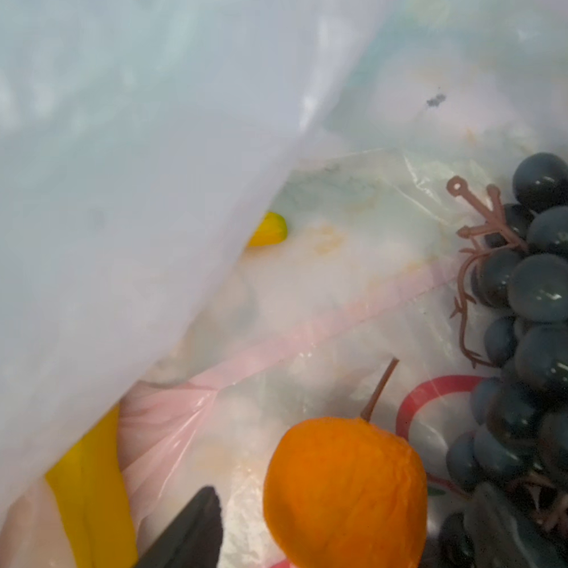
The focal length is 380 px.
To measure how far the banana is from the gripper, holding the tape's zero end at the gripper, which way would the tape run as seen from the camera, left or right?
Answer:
left
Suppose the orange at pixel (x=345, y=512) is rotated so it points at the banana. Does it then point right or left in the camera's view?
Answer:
left
